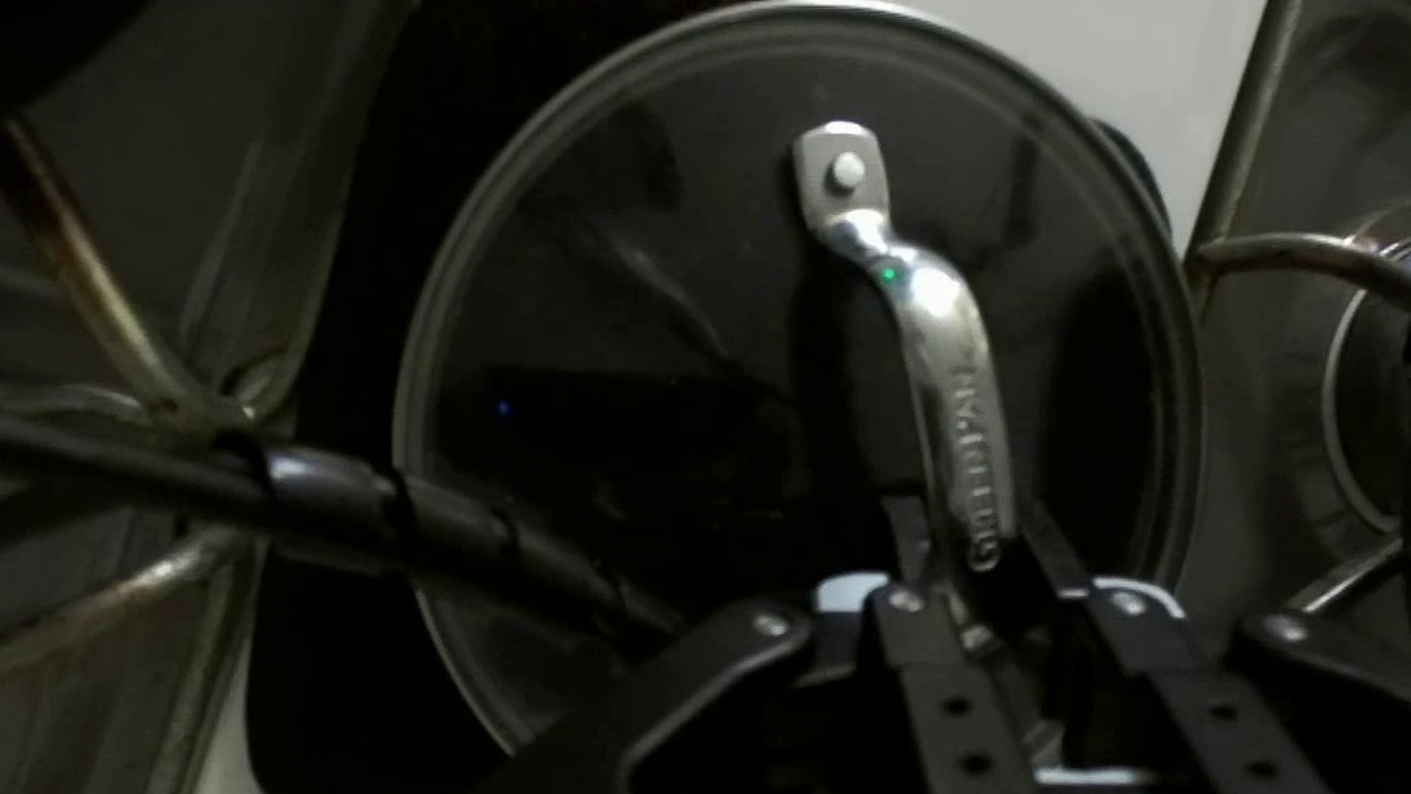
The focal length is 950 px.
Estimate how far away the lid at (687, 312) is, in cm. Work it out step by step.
Real span ≈ 15.8 cm
Edges: (411, 334), (1179, 275)
Span in pixels = √((1179 - 411)² + (334 - 275)²) = 770 px
Depth = focal length × real span / span in pixels = 950 × 15.8 / 770 = 19.5 cm
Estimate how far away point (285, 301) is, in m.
0.175
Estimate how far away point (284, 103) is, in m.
0.173
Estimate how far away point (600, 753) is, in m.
0.096
